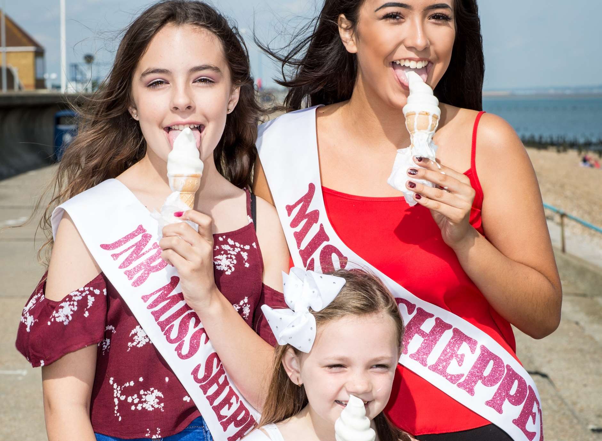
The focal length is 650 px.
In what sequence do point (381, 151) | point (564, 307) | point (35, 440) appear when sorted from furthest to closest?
point (564, 307), point (35, 440), point (381, 151)

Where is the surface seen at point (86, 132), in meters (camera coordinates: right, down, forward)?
(-0.89, -0.37, 2.70)

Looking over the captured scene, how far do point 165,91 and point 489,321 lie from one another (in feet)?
4.77

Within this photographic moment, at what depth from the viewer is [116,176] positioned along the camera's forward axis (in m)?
2.70

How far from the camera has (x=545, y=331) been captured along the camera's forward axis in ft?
8.06

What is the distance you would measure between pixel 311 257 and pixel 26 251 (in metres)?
7.23

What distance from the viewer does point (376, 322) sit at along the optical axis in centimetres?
220

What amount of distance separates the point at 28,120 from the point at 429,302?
73.4 ft

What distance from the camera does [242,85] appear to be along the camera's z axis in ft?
8.71

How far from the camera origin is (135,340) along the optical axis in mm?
2277

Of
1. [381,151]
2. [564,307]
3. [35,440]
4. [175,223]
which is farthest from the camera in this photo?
[564,307]

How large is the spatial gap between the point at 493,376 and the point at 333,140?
1153 millimetres

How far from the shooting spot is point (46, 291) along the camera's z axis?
2.13m

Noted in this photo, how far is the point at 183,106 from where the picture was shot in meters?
2.20

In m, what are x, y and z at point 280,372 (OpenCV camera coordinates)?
(-0.07, 0.54, 2.32)

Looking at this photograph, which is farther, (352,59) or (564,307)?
(564,307)

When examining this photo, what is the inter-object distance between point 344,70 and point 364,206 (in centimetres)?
81

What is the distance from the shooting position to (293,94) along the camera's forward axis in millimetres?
3246

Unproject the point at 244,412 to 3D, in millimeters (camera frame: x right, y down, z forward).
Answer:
(-211, 724, 2453)

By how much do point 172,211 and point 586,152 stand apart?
32142 mm

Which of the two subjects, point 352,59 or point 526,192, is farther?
point 352,59

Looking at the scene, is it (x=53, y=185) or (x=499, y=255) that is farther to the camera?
(x=53, y=185)

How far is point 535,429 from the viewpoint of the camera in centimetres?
239
